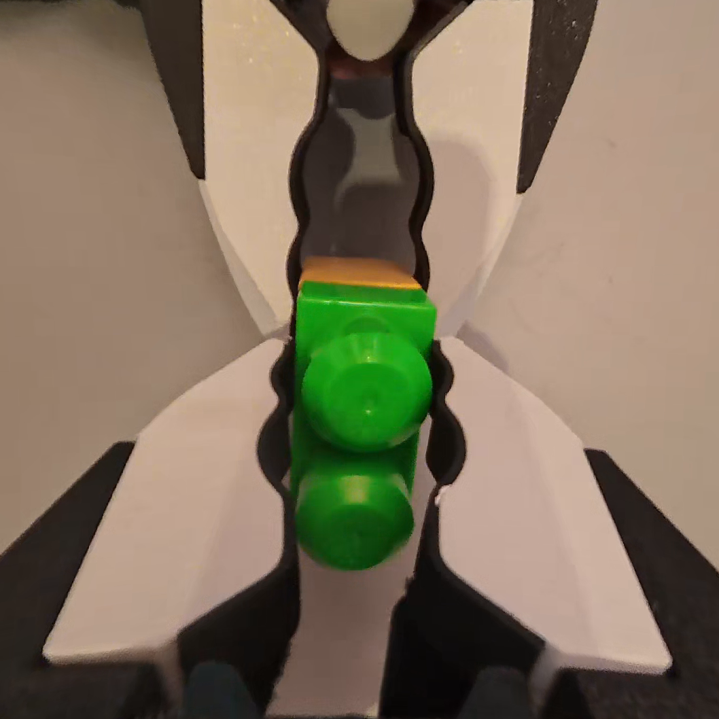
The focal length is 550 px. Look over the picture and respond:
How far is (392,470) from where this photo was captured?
12.3cm

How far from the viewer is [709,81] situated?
0.228 m

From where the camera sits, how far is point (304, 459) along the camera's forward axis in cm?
13.4

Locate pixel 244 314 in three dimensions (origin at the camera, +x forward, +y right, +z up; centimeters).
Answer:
(23.6, -5.0, 1.8)

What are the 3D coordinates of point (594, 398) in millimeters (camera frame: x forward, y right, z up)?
(221, 95, -17)

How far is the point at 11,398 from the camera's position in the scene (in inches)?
9.51

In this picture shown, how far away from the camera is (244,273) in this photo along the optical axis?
14.9cm

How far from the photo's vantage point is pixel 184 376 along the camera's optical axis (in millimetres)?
236

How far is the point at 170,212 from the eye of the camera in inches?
9.56

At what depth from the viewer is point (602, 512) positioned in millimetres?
80

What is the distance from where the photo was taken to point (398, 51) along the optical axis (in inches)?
6.36

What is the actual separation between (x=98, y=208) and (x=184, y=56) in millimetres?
140

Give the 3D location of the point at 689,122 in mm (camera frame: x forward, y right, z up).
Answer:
(227, 133, 95)
